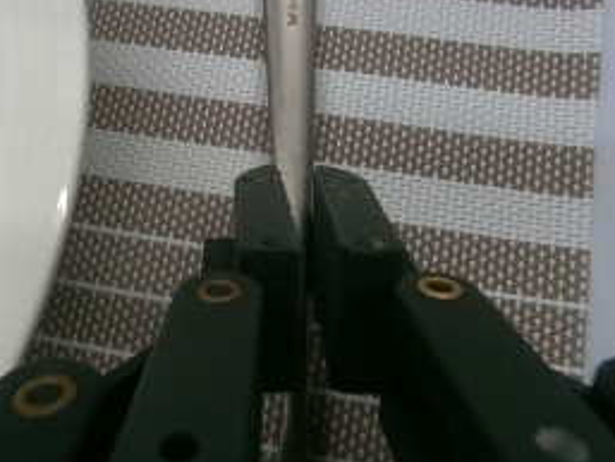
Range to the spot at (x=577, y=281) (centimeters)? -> 11.5 centimeters.
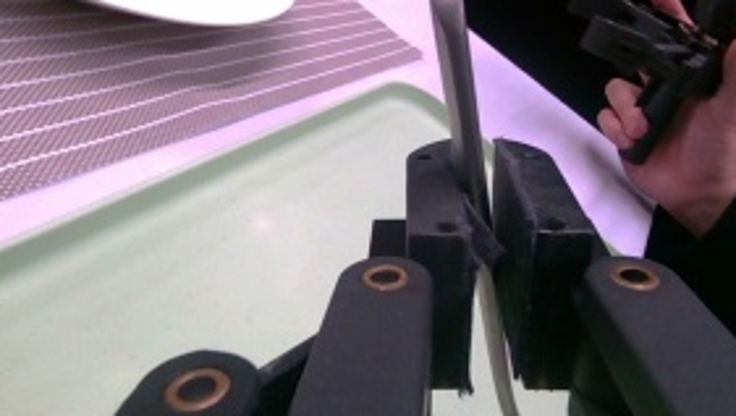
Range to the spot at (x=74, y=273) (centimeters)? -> 19.3 centimeters.
